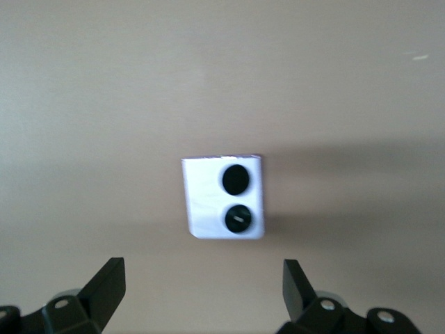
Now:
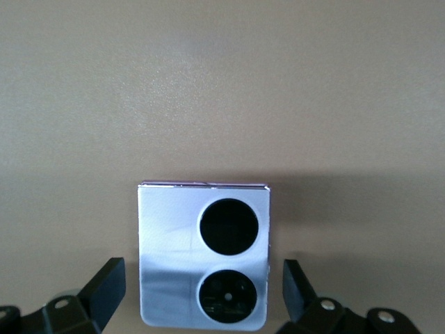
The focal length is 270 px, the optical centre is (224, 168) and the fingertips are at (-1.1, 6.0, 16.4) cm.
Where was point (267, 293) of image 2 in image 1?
[262, 216]
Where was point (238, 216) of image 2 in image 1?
[241, 174]
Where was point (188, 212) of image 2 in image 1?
[212, 173]
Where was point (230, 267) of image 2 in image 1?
[239, 202]
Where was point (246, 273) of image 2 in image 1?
[248, 205]
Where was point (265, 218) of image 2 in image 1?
[258, 175]
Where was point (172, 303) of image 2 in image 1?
[208, 224]
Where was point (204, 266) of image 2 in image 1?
[224, 203]
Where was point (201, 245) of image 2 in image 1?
[221, 191]
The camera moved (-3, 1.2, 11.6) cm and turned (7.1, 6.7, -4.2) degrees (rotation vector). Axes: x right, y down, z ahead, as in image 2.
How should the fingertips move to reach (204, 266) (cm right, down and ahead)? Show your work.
In image 1: (224, 203)
Lens distortion: small, but the point shifts too little to triangulate reliably
Depth ≈ 15.0 cm
Right of the camera = (x − centre x) × depth / focal length = (204 − 224) × 15.0 / 270 = -1.1 cm
Down from the camera = (y − centre y) × depth / focal length = (266 − 168) × 15.0 / 270 = 5.4 cm
Offset = (right, down, depth) − fingertips = (-1.1, 5.4, 15.0) − (-1.1, 6.0, 16.4) = (0.0, -0.6, -1.4) cm
Would the fingertips close on that exact spot? yes
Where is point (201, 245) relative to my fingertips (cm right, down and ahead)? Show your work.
In image 1: (221, 191)
Lens distortion: small
Without the rotation = (221, 191) rotated by (-7.1, -6.7, 4.2) degrees = (186, 224)
Parallax in y = 224 − 245 = -21 px
Pixels from centre = 224 − 168 = 56 px
Depth = (focal length × move down − pixels from centre × move ahead) / parallax = (270 × 1.2 − 56 × 11.6) / (-21) = (324 − 649.6) / (-21) = -325.6 / (-21) = 15.5 cm
Right of the camera = (x − centre x) × depth / focal length = (201 − 224) × 15.5 / 270 = -1.3 cm
Down from the camera = (y − centre y) × depth / focal length = (245 − 168) × 15.5 / 270 = 4.4 cm
Offset = (right, down, depth) − fingertips = (-1.3, 4.4, 15.5) − (-1.1, 6.0, 16.4) = (-0.2, -1.6, -0.9) cm
Would the fingertips close on that exact spot? maybe
